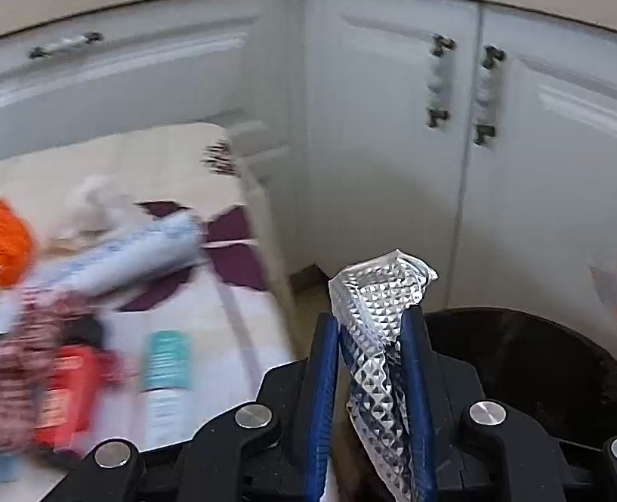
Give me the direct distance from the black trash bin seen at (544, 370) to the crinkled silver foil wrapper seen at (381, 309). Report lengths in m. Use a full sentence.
The distance of the black trash bin seen at (544, 370) from the crinkled silver foil wrapper seen at (381, 309) is about 0.406 m.

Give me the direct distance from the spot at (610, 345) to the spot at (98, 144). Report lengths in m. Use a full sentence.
The distance of the spot at (610, 345) from the spot at (98, 144) is about 0.608 m.

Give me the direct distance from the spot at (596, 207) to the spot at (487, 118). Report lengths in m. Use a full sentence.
The distance of the spot at (596, 207) from the spot at (487, 118) is about 0.162 m.

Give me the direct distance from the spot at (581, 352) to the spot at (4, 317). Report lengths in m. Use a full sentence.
The distance of the spot at (581, 352) from the spot at (4, 317) is about 0.495 m.

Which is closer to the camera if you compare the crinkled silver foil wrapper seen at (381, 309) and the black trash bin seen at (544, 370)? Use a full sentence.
Between the crinkled silver foil wrapper seen at (381, 309) and the black trash bin seen at (544, 370), the one more in the foreground is the crinkled silver foil wrapper.

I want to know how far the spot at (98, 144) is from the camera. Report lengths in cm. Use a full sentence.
The z-distance from the camera to the spot at (98, 144) is 43.3 cm.

